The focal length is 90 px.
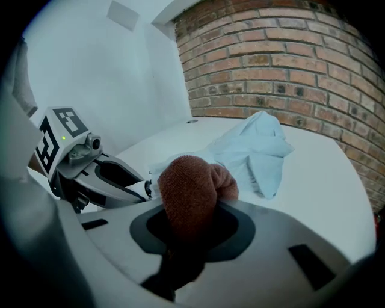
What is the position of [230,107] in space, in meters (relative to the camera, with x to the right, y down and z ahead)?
(0.187, -0.226, 0.427)

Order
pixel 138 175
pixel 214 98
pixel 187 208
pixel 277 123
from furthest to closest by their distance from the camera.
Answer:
pixel 214 98 > pixel 138 175 > pixel 277 123 > pixel 187 208

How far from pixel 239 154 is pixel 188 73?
599mm

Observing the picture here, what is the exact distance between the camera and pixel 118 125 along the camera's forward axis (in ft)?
1.161

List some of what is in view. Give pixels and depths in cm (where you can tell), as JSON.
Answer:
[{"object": "brick wall", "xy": [283, 65]}, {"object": "canopy", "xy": [256, 150], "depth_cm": 10.0}, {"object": "reddish-brown cloth", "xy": [189, 192], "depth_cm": 6.8}]

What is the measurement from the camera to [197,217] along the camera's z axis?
0.218 feet

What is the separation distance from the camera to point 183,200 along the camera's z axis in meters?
0.066

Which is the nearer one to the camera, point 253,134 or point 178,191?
point 178,191

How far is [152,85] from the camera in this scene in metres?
0.404

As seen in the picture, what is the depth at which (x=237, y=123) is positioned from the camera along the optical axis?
0.384m

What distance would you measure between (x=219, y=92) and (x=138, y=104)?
16.43 inches

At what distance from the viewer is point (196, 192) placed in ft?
0.228

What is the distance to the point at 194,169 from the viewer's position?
0.075 m

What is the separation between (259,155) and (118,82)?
58.3 cm

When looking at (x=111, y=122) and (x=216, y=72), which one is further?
(x=216, y=72)

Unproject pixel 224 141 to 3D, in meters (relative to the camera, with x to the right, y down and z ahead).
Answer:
(0.041, -0.013, 0.120)

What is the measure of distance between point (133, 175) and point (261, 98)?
20.24 inches

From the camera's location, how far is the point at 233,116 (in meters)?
0.445
